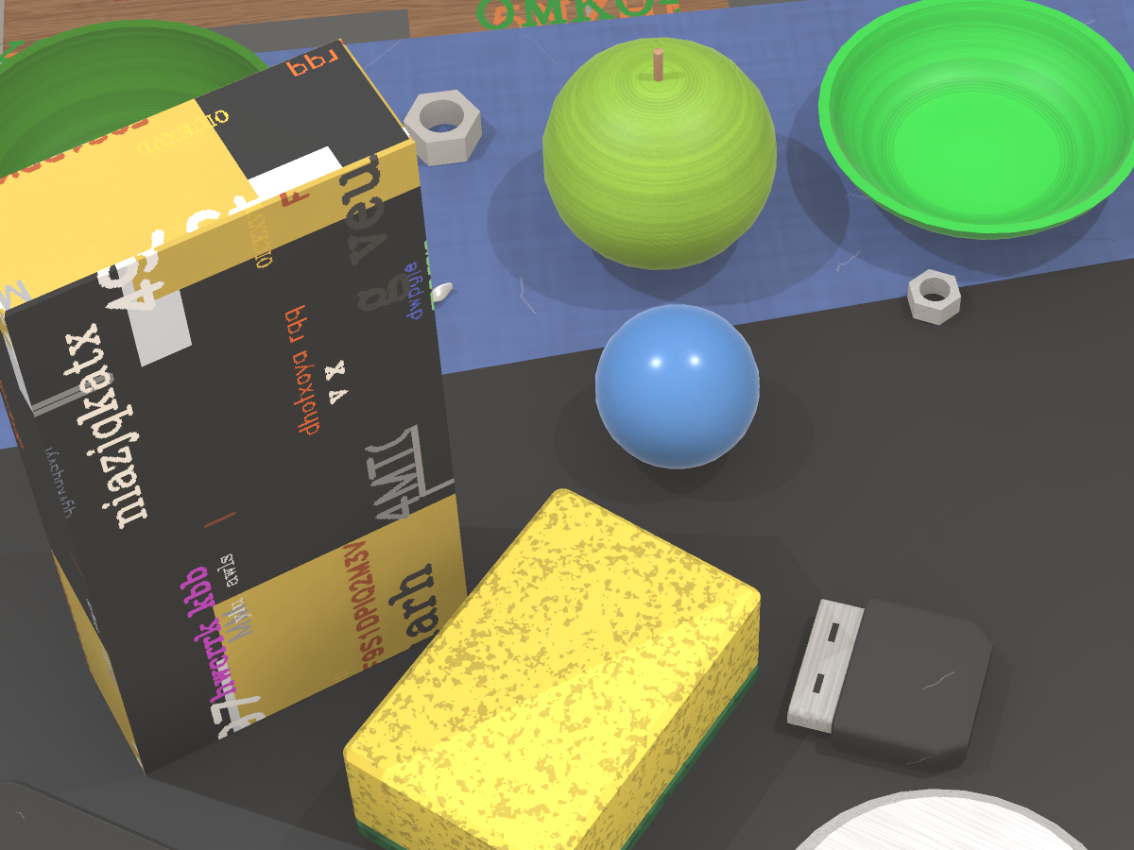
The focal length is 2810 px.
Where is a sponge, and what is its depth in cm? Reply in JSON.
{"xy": [558, 694], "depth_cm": 65.5}
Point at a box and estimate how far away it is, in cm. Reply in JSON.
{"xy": [233, 398], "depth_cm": 60.0}
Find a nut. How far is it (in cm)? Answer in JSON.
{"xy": [934, 286], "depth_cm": 77.0}
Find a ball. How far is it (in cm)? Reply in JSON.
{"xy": [677, 386], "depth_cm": 70.8}
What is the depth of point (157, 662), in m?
0.66
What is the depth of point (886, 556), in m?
0.72
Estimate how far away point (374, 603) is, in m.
0.69
